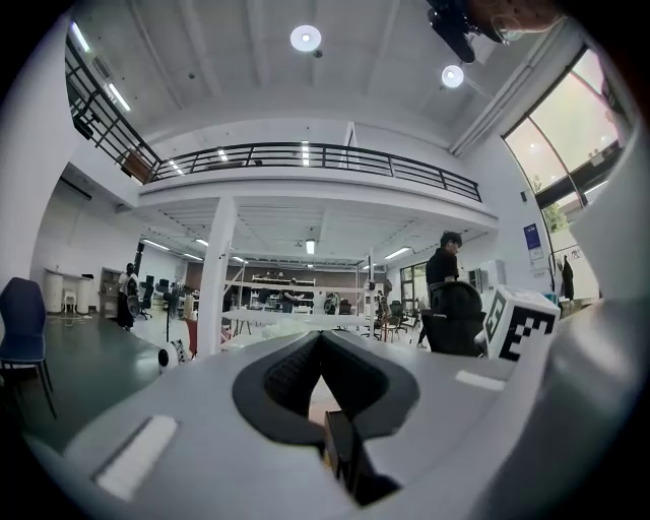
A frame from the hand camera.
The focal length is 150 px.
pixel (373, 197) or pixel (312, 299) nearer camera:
pixel (373, 197)
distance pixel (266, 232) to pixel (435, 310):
3.9 meters
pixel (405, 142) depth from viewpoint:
2.9 meters
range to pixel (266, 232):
3.9 meters
